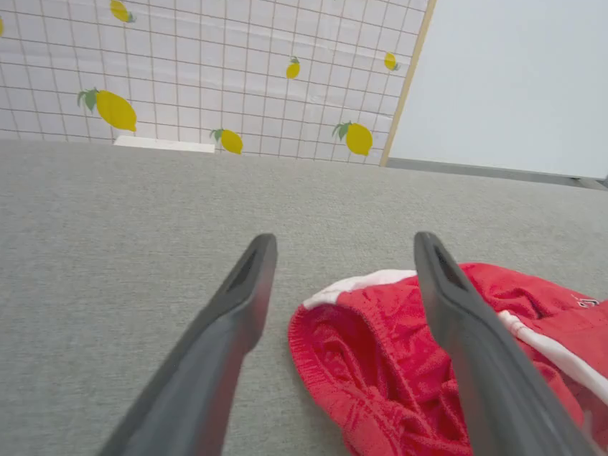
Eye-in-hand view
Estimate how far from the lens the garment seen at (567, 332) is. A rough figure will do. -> 8 inches.
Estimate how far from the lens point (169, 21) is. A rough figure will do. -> 29 inches.
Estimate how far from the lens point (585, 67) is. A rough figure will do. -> 43 inches.
